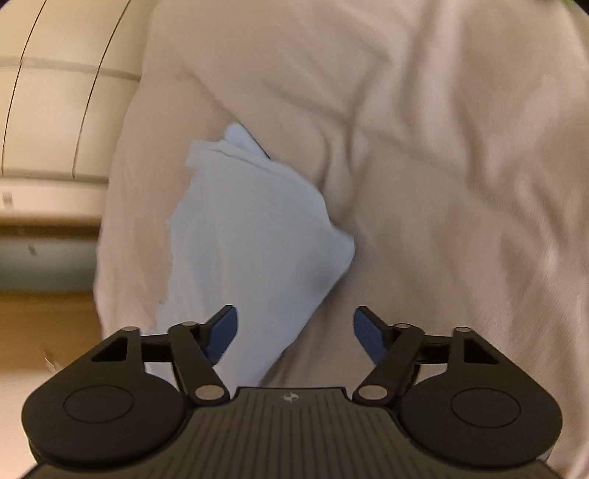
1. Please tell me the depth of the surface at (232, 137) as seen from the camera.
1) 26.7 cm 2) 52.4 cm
1
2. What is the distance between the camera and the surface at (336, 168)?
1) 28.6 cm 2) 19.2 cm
2
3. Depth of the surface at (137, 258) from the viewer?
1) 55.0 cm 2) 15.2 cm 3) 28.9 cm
1
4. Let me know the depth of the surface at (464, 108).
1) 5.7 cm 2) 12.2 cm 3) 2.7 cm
2
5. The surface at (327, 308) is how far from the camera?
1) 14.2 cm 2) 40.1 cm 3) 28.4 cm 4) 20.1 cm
4
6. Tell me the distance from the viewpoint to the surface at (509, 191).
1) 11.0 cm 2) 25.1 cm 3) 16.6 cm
1
